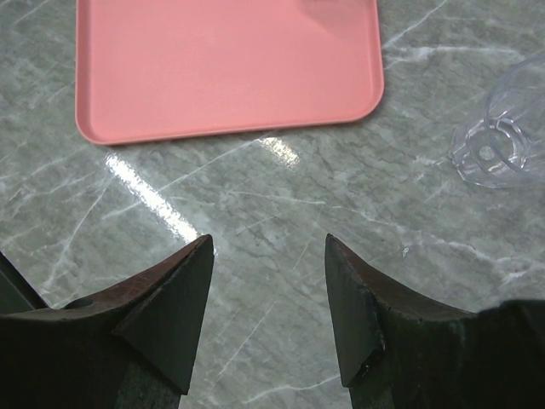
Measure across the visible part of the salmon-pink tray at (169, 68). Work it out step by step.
True size ~ 31.1 cm
Edges: (77, 72), (382, 72)
Apparent size = 382 - 77 = 305 px
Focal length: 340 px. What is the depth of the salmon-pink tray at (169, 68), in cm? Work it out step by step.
Distance from the camera = focal length * true size / apparent size = 340 * 31.1 / 305 = 34.7 cm
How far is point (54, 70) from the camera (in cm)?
36.4
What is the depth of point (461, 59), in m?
0.307
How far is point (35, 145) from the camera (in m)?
0.359
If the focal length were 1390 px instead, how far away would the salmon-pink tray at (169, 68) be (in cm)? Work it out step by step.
Distance from the camera = focal length * true size / apparent size = 1390 * 31.1 / 305 = 141.7 cm
